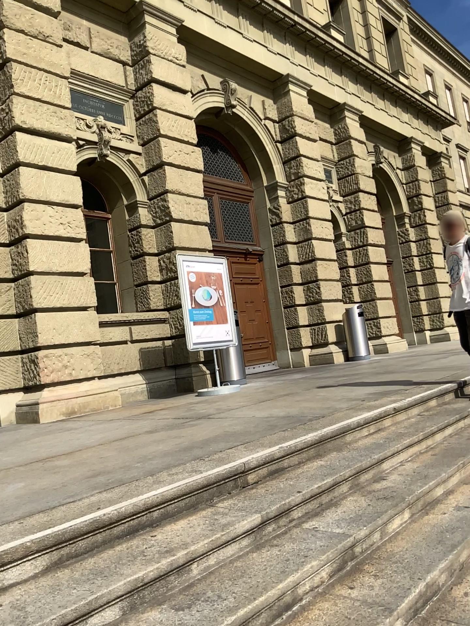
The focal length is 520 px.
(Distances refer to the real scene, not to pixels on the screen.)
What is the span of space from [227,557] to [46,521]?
744 millimetres

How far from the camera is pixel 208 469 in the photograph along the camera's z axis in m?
2.71

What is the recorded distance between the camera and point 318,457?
3.21m

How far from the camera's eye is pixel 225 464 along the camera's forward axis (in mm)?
2832

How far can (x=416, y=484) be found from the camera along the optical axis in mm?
2939

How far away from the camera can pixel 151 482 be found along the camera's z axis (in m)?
2.50

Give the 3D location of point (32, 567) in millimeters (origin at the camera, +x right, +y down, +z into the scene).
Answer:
(-732, 947, 1892)

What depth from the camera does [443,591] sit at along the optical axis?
2146mm

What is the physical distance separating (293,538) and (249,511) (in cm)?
23

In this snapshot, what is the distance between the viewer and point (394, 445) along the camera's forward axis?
11.4 feet

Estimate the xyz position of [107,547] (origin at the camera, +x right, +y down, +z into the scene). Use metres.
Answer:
(-0.50, 0.96, 2.08)

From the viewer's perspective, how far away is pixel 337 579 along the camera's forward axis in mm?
2158

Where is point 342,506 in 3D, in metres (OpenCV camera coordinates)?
(0.56, 1.03, 2.67)

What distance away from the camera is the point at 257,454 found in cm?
310
